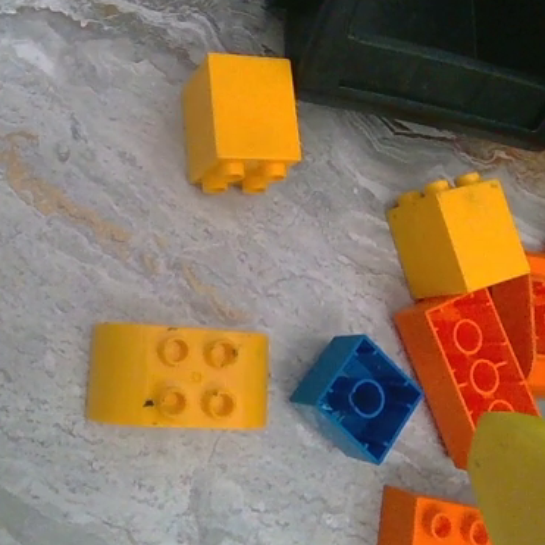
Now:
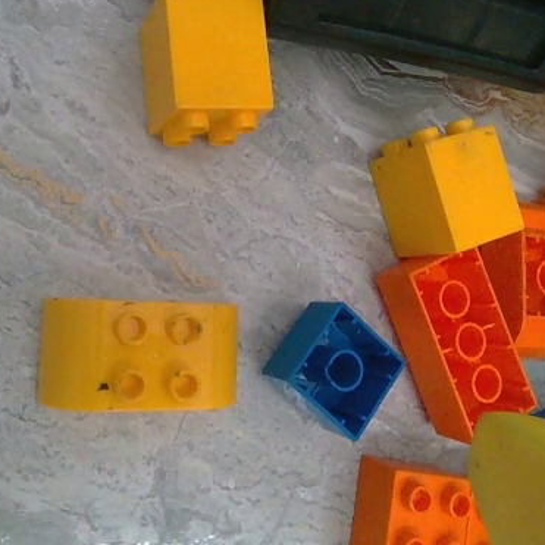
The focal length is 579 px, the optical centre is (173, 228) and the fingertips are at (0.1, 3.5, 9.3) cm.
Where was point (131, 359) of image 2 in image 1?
[174, 378]
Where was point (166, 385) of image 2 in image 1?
[205, 404]
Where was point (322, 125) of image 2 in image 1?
[342, 178]
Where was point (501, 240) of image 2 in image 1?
[509, 282]
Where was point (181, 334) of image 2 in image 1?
[218, 357]
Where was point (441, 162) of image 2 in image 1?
[451, 210]
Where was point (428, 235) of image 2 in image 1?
[441, 277]
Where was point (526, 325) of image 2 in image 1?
[537, 364]
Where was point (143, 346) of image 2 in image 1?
[185, 367]
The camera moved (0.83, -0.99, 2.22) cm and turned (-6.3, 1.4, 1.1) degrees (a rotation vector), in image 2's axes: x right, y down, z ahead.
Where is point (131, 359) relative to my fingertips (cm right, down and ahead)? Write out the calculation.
Match in image 1: (174, 378)
Lens distortion: small
Corrected for the turn = (174, 378) rotated by (6.3, -1.4, -1.1) degrees = (162, 312)
Disparity in y = 312 - 359 = -47 px
Pixels from centre = 312 - 228 = 84 px
Depth = (focal length * move down - pixels from centre * move ahead) / disparity = (579 * (-0.99) - 84 * 2.22) / (-47) = (-573.21 - 186.48) / (-47) = -759.69 / (-47) = 16.2 cm
Right of the camera = (x - centre x) * depth / focal length = (131 - 173) * 16.2 / 579 = -1.2 cm
Down from the camera = (y - centre y) * depth / focal length = (359 - 228) * 16.2 / 579 = 3.7 cm
From the fingertips = (right, down, depth) - fingertips = (-1.2, 3.7, 16.2) - (0.1, 3.5, 9.3) = (-1.3, 0.2, 6.9) cm
Between the fingers? no
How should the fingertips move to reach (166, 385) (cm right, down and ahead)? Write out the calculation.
Match in image 1: (205, 404)
Lens distortion: small
Corrected for the turn = (205, 404) rotated by (6.3, -1.4, -1.1) degrees = (193, 336)
Disparity in y = 336 - 385 = -49 px
Pixels from centre = 336 - 228 = 108 px
Depth = (focal length * move down - pixels from centre * move ahead) / disparity = (579 * (-0.99) - 108 * 2.22) / (-49) = (-573.21 - 239.76) / (-49) = -812.97 / (-49) = 16.6 cm
Right of the camera = (x - centre x) * depth / focal length = (166 - 173) * 16.6 / 579 = -0.2 cm
Down from the camera = (y - centre y) * depth / focal length = (385 - 228) * 16.6 / 579 = 4.5 cm
From the fingertips = (right, down, depth) - fingertips = (-0.2, 4.5, 16.6) - (0.1, 3.5, 9.3) = (-0.3, 1.0, 7.3) cm
Between the fingers? no
